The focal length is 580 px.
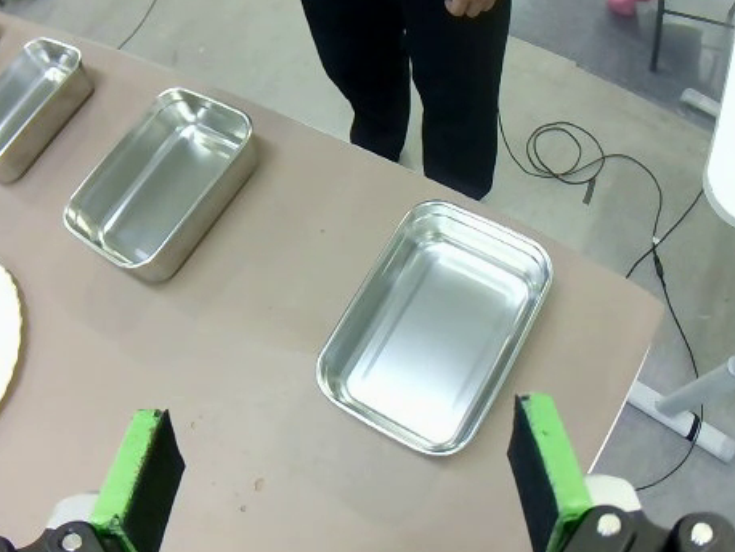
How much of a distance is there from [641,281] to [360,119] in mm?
820

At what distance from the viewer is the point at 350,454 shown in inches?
17.43

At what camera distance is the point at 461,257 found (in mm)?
496

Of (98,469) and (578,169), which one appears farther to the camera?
(578,169)

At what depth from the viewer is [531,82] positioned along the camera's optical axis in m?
1.69

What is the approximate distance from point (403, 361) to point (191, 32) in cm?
188.8

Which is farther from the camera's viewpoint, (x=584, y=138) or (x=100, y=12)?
(x=100, y=12)

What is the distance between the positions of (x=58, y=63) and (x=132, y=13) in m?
1.71

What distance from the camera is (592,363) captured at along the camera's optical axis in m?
0.45

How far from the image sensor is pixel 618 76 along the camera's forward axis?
65.76 inches

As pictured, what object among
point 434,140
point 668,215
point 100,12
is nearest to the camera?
point 434,140

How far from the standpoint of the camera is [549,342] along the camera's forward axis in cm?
46.3

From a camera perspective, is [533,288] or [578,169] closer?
[533,288]

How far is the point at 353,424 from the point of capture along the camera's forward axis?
0.45m

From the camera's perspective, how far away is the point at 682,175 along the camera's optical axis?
59.07 inches

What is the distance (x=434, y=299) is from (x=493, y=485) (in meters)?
0.16

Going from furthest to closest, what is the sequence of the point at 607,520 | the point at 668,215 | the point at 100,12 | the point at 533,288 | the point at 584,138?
the point at 100,12 > the point at 584,138 > the point at 668,215 > the point at 533,288 > the point at 607,520

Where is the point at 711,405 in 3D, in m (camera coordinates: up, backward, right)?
(-0.305, -1.216, 0.844)

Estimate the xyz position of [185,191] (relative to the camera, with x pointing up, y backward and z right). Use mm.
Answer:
(86, -560, -183)

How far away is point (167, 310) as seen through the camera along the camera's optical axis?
1.668 ft

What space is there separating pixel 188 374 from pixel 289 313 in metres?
0.10

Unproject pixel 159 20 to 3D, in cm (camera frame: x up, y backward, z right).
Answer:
(100.2, -199.9, -79.0)

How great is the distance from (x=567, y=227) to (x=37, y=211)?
1.27 m
